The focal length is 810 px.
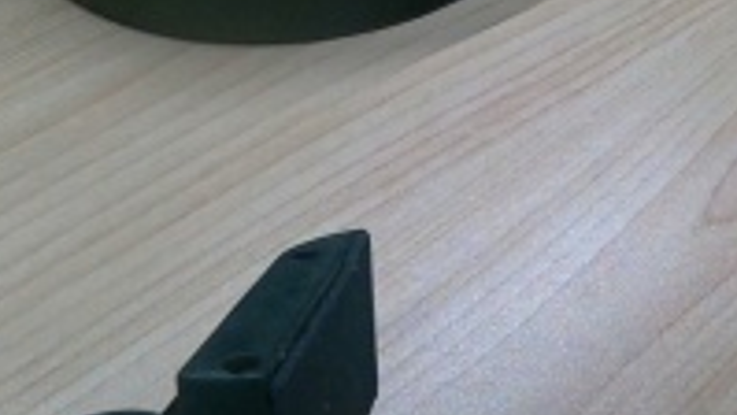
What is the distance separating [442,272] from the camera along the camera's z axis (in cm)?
15.6

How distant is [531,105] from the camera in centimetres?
18.5

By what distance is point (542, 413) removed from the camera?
0.134m

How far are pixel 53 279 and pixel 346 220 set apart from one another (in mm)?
55

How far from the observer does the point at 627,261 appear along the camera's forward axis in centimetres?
15.3

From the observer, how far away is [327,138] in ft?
0.599

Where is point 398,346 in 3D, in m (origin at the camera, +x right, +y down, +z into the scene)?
(0.006, 0.025, 0.146)

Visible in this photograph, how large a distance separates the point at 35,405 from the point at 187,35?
9.8cm

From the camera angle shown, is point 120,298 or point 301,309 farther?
point 120,298

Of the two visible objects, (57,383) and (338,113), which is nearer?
(57,383)

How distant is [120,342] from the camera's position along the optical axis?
0.501 feet

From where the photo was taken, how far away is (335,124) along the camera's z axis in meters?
0.186

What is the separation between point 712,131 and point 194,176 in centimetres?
11.4

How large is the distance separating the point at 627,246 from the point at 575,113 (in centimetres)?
4.0

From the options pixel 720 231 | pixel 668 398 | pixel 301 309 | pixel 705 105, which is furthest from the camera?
pixel 705 105

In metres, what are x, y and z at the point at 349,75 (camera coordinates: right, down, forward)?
(-0.003, -0.031, 0.197)

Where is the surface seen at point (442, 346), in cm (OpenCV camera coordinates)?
(1.4, 2.5, 14.5)

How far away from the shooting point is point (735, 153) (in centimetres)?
16.9

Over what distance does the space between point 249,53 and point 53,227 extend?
0.203 ft

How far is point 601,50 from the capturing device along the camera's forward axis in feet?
0.644

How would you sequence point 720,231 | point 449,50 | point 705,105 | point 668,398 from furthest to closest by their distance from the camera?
point 449,50 → point 705,105 → point 720,231 → point 668,398
